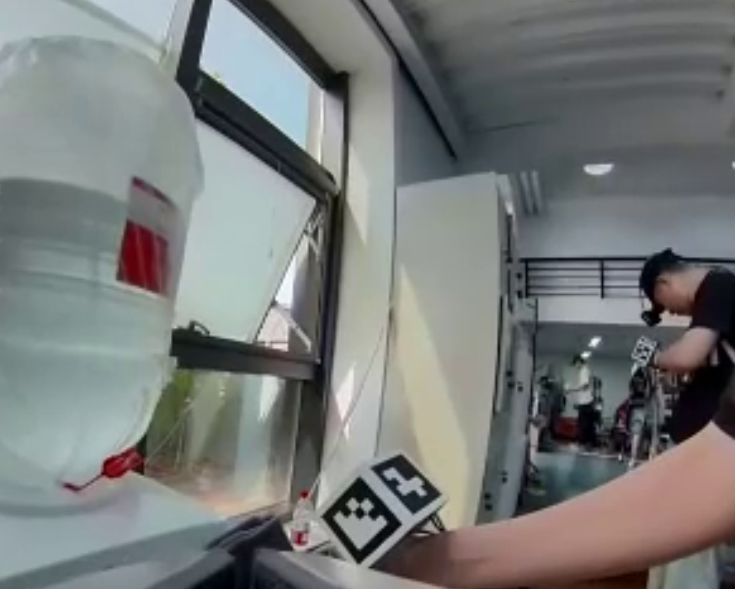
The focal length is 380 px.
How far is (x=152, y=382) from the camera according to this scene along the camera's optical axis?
323mm

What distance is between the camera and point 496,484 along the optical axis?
1.505 metres

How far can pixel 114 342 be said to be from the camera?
27.5cm

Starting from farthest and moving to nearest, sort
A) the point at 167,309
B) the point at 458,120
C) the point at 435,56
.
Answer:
the point at 458,120
the point at 435,56
the point at 167,309

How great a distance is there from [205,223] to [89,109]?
0.942 meters

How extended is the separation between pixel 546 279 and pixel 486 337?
19.210ft

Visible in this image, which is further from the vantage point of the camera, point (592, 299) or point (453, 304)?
point (592, 299)

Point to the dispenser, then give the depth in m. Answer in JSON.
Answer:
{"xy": [36, 532], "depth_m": 0.188}

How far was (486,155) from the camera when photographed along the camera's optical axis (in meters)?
2.737

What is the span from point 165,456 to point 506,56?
8.475 ft

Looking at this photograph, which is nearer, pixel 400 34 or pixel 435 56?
pixel 400 34

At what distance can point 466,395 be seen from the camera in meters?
1.360

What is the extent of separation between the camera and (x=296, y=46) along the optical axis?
5.477 ft

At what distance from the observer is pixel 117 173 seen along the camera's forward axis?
0.285 metres

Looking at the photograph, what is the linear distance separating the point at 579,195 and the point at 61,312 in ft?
24.399

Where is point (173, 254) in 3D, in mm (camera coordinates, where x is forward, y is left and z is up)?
(358, 195, 47)

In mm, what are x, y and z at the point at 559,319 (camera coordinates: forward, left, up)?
(6389, -3153, -339)

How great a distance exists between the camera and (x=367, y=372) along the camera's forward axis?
1.524m
